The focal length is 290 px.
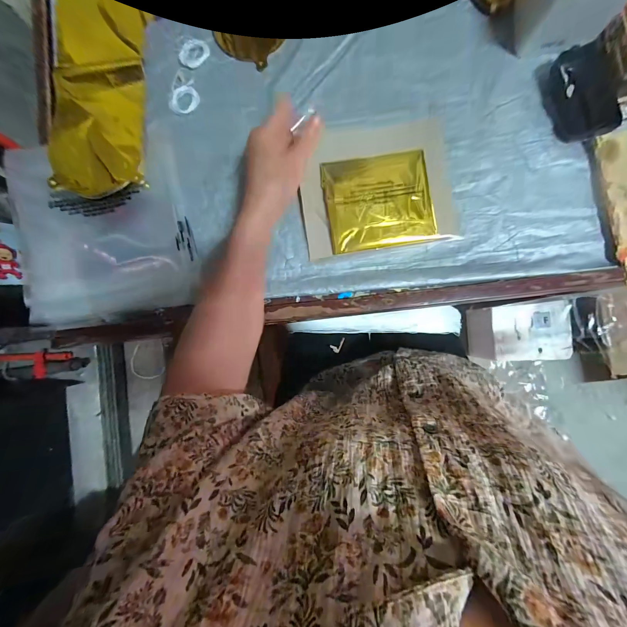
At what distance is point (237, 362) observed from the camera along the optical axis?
32.9cm

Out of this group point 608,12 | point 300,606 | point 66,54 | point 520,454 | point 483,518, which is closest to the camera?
point 300,606

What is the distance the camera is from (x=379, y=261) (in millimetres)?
374

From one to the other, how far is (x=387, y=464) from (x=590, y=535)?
11.8 centimetres

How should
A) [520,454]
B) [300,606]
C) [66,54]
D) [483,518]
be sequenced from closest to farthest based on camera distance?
[300,606] < [483,518] < [520,454] < [66,54]

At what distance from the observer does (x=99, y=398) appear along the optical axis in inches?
39.50

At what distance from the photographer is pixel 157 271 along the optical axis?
38.1 centimetres

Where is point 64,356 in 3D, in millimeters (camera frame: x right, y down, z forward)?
(-862, 147, 993)

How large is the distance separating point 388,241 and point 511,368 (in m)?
0.950

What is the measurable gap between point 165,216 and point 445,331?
49.7 cm

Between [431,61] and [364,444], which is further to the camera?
[431,61]

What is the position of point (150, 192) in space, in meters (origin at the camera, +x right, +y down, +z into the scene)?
(-0.224, -0.165, 0.394)

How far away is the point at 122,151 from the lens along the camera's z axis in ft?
1.291

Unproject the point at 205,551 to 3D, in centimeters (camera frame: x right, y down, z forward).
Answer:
(-6.7, 14.7, 17.7)

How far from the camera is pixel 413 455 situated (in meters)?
0.223

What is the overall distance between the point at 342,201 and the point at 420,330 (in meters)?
0.280

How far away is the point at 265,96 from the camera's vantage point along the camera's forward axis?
40.6 centimetres

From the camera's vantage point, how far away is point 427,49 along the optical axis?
39.8 cm

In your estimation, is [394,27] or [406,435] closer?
[406,435]

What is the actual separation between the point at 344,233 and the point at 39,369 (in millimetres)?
1111

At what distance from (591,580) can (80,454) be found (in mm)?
1253

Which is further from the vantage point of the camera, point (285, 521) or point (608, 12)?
point (608, 12)

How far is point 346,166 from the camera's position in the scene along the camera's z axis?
0.370m
